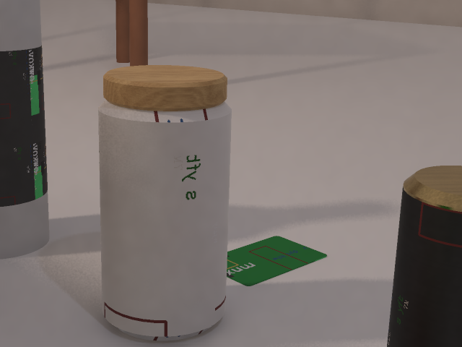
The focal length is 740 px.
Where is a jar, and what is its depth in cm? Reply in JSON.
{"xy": [164, 199], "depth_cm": 40.4}
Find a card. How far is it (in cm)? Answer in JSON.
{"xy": [268, 259], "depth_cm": 55.3}
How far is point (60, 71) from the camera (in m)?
1.390
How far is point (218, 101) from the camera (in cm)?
41.0
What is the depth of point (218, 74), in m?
0.424
